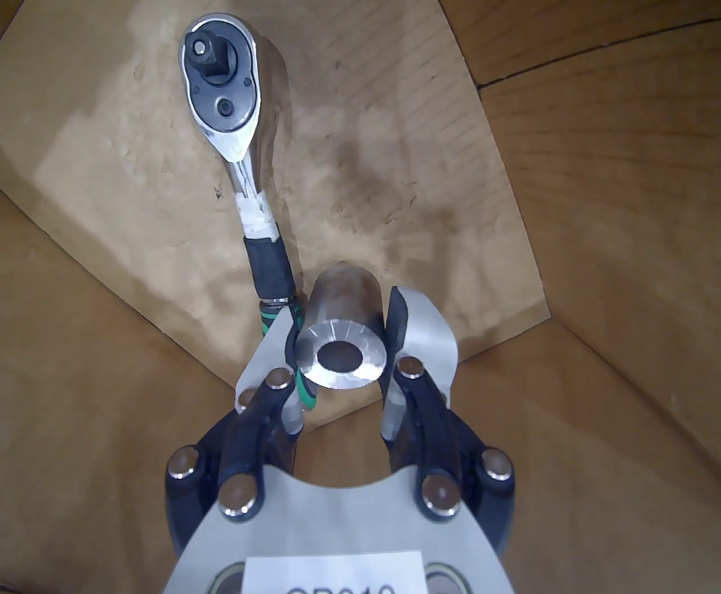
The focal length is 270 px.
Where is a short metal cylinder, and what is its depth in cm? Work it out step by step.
Pixel: (339, 345)
Edges: (305, 315), (382, 338)
Apparent size = √((382 - 305)² + (338 - 315)²) = 80 px
True size ≈ 3.2 cm
Depth = focal length × true size / apparent size = 270 × 3.2 / 80 = 10.8 cm
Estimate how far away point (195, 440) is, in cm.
16.0
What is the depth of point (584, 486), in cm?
13.7
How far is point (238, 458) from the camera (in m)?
0.07
